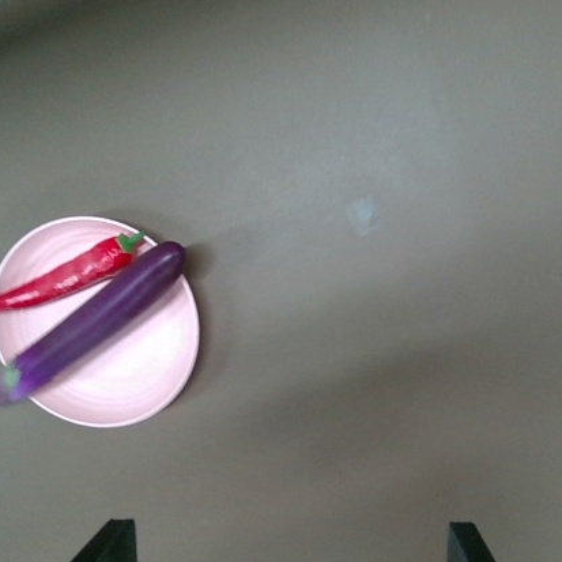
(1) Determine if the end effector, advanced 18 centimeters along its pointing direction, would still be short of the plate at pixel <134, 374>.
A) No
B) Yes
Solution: B)
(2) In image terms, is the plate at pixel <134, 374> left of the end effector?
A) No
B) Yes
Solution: B)
